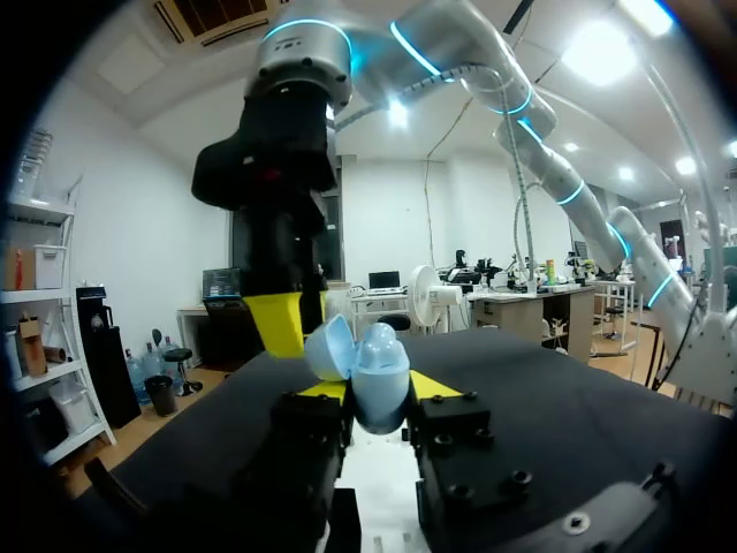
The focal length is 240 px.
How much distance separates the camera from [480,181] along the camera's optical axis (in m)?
2.63

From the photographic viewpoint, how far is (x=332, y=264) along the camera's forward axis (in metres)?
2.85

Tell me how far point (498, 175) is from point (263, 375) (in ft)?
10.58

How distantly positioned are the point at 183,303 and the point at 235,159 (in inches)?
110.18

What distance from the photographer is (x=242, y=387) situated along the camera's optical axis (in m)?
0.35

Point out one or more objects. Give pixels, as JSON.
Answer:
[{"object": "case", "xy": [366, 366]}]

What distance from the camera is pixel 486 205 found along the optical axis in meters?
2.63

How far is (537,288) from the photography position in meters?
1.47

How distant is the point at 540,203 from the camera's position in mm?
2646

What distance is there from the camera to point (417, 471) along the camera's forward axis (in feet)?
0.53

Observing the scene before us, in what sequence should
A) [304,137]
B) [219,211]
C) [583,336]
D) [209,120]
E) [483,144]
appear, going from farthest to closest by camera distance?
1. [219,211]
2. [483,144]
3. [209,120]
4. [583,336]
5. [304,137]

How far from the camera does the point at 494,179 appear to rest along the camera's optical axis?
2.63m

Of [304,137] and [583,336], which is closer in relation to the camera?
[304,137]

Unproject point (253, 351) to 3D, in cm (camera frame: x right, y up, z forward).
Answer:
(-94.3, -53.1, 159.7)

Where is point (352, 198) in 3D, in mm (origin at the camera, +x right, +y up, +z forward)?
(-314, 990, 2775)

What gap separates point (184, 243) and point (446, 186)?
3.23 metres

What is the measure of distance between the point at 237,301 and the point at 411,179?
2.36 meters

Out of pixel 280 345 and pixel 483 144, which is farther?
pixel 483 144
